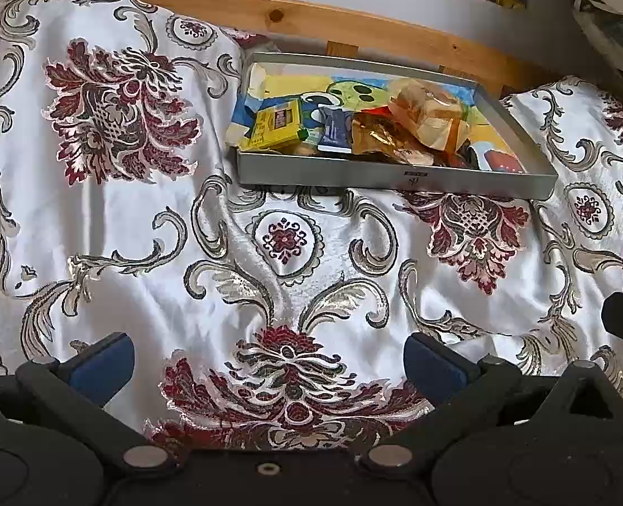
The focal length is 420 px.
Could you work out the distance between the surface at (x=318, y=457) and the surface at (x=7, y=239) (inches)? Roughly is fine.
approximately 11 inches
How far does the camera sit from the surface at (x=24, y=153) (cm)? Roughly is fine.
approximately 26 centimetres
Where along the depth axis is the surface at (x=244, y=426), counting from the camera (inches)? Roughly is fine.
approximately 8 inches
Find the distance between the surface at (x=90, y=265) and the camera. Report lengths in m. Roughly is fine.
approximately 0.25 metres
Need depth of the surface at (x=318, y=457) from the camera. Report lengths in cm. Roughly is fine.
approximately 6 centimetres
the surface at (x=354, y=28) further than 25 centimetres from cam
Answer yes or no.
yes
